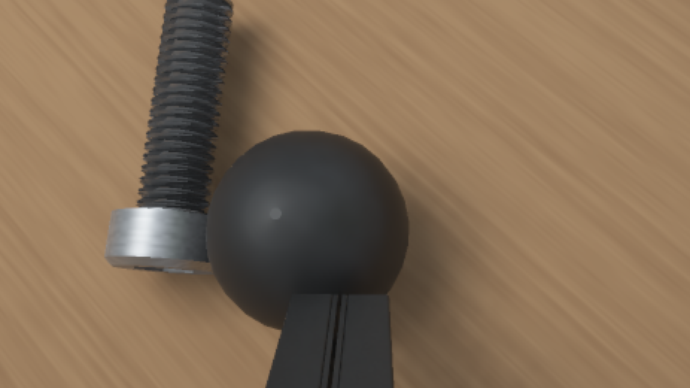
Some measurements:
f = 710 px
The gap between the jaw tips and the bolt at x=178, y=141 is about 5.6 cm.
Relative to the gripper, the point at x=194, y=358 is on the left.
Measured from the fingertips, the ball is 2.0 cm away.
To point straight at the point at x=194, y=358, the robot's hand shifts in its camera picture down.
